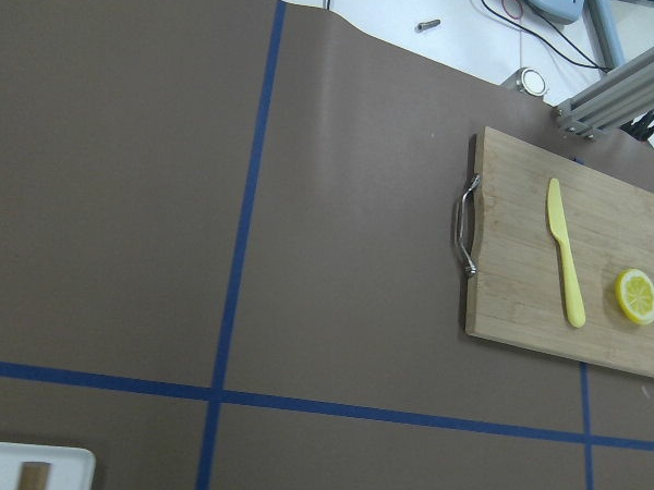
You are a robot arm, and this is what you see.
- Using depth, how far is the point at (x=13, y=467) from the point at (x=433, y=282)? (in inches)
- Looks like 15.0 in.
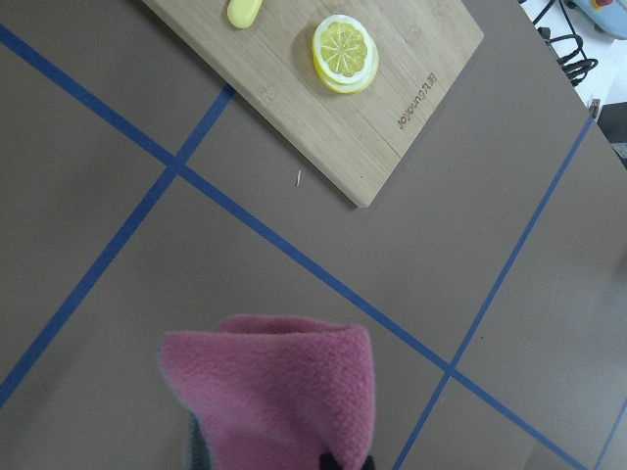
- Using depth, how far is the point at (x=333, y=414) from the point at (x=412, y=255)? (in inches)
- Looks like 14.8 in.
